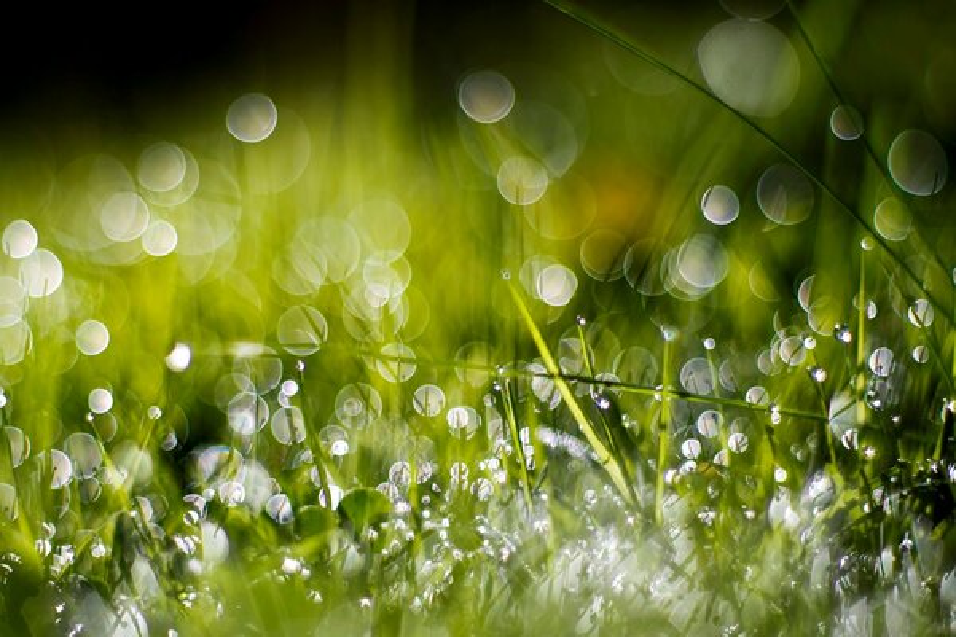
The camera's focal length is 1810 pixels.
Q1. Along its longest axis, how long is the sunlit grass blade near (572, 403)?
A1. 5.0 cm.

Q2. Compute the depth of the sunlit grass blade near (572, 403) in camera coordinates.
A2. 36.5 cm.

